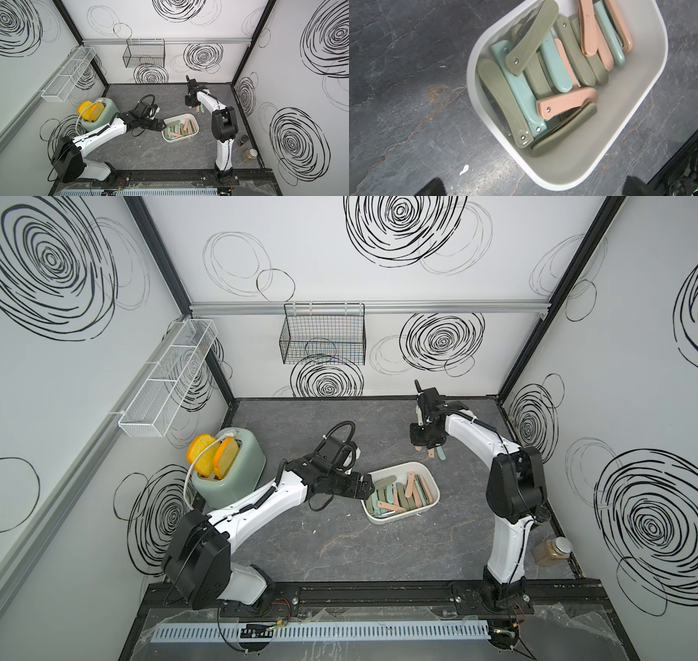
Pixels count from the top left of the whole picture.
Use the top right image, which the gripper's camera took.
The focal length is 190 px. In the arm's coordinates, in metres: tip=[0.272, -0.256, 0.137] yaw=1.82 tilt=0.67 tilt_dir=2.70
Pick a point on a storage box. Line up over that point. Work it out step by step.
Storage box: pixel (646, 3)
Spot straight below the gripper: (480, 130)
Gap right in the picture ≈ 0.198 m
Gap up in the picture ≈ 0.146 m
Picture right, in the arm's axes = (cos(yaw), sin(yaw)) = (cos(1.82), sin(1.82)) = (-0.247, 0.969)
Picture up, in the arm's axes = (-sin(yaw), cos(yaw)) = (-0.969, -0.247)
Move = gap right * picture right + gap up * picture up = 0.198 * (-0.247, 0.969) + 0.146 * (-0.969, -0.247) = (-0.190, 0.156) m
Goal = tip + move = (0.272, -0.256) + (-0.190, 0.156) = (0.082, -0.100) m
Length of the move = sqrt((-0.190)^2 + 0.156^2) = 0.246 m
Lined up already (within 0.02 m)? 0.246 >= 0.02, so no
